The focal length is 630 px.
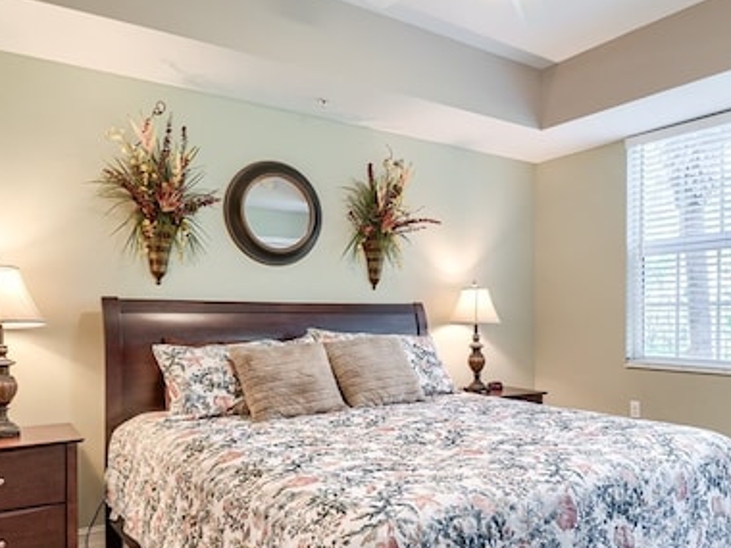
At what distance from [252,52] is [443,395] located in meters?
2.04

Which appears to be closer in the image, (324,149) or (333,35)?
(333,35)

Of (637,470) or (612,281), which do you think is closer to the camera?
(637,470)

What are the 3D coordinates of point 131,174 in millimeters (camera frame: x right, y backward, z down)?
(-1188, -3379, -500)

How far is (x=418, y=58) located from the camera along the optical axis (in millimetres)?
3665

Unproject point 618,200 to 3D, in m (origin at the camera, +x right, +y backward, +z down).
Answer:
(1.78, -4.40, -0.51)

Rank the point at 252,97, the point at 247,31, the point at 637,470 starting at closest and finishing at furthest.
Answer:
the point at 637,470
the point at 247,31
the point at 252,97

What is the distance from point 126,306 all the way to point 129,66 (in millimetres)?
1189

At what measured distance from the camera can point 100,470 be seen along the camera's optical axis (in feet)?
10.6

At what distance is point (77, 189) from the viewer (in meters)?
3.30

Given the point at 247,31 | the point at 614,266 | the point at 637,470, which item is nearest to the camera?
the point at 637,470

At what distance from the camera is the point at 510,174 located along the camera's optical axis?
4936 millimetres

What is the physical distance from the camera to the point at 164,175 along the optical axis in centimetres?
339

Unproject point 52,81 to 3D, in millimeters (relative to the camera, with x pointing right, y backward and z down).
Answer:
(-1507, -3265, -919)

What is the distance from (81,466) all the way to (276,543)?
2.05 metres

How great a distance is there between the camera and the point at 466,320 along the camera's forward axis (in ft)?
14.0

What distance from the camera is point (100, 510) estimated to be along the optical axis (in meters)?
3.21

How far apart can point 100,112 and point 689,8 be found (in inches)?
121

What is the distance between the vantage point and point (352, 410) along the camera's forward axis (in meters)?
3.03

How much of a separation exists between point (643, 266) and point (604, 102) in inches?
46.8

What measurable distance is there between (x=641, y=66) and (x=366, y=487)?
3006mm

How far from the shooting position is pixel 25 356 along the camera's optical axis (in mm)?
3115

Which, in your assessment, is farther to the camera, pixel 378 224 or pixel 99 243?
pixel 378 224
